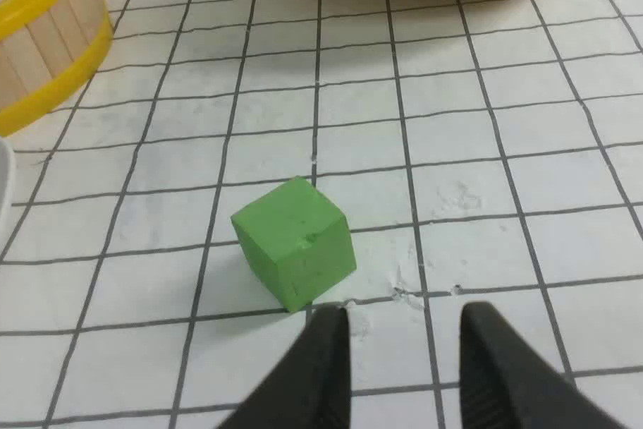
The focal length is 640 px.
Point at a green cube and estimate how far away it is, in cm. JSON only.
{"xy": [295, 243], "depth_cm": 24.0}
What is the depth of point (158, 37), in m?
0.433
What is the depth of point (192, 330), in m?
0.259
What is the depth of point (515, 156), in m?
0.316
